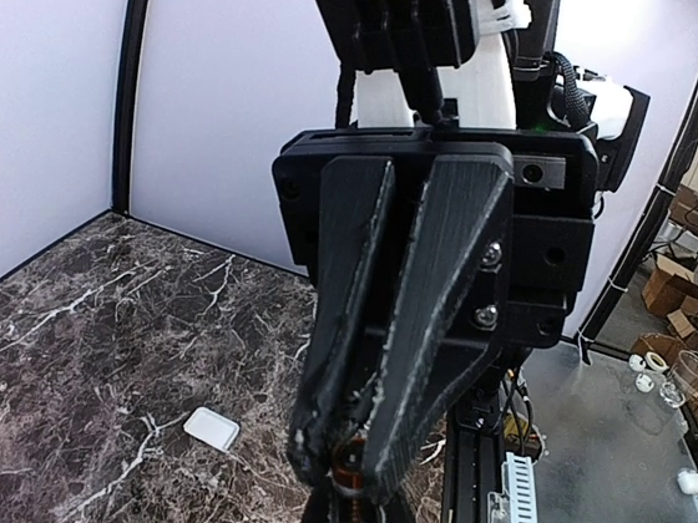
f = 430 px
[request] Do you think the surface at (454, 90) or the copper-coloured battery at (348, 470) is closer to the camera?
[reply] The copper-coloured battery at (348, 470) sits closer.
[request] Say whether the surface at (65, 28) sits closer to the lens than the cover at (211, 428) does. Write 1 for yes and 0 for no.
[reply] 0
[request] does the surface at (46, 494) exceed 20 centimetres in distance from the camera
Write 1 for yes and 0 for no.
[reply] 1
